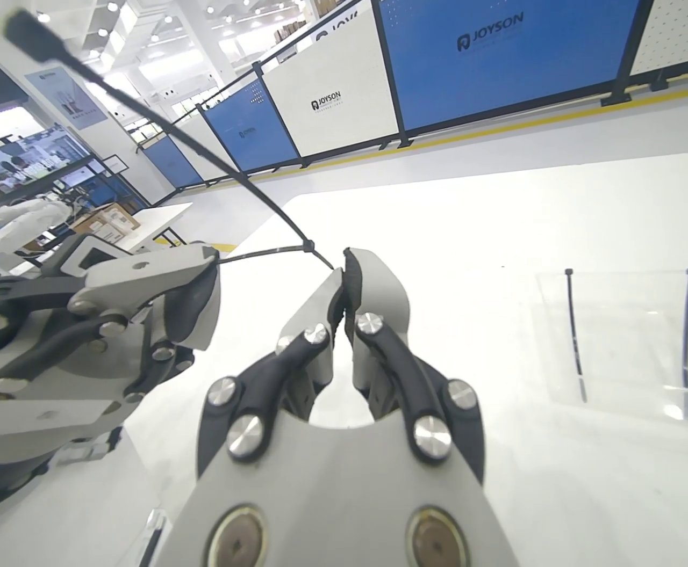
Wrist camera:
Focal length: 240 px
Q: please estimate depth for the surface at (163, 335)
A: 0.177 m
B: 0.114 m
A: B
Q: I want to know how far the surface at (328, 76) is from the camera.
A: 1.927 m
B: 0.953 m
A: A
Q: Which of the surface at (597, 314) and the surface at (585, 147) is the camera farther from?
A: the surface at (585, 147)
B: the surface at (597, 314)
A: A
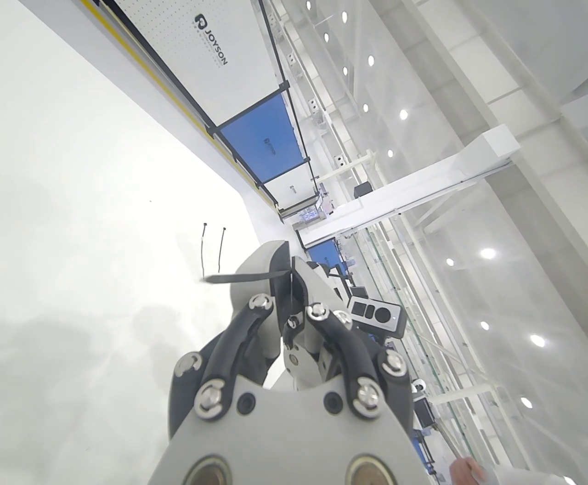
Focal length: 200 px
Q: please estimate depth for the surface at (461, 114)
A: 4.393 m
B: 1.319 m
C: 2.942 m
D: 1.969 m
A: C
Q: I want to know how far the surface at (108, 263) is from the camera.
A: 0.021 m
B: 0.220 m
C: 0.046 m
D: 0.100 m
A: B
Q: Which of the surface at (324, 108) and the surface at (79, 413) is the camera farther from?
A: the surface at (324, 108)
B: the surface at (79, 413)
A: A
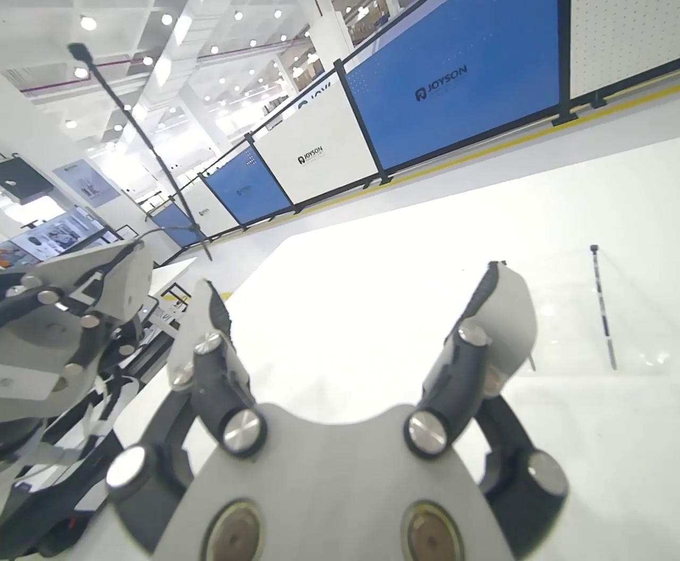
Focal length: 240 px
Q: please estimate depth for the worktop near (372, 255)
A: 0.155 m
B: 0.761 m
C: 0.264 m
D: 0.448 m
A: D
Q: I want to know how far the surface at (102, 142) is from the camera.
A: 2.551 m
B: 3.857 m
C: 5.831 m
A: B
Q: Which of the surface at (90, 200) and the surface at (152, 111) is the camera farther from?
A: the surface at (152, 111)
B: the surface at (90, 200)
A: A
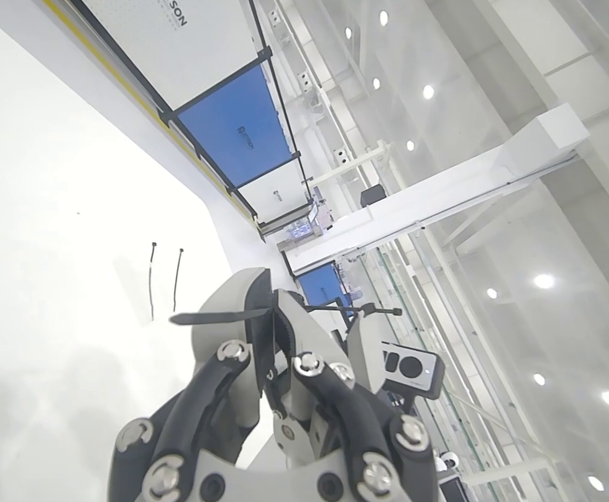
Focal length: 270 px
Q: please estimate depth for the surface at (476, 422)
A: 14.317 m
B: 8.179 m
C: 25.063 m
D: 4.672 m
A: D
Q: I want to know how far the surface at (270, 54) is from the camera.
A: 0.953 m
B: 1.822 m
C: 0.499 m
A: B
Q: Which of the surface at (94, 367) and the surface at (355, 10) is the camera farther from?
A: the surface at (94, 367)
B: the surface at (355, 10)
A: B
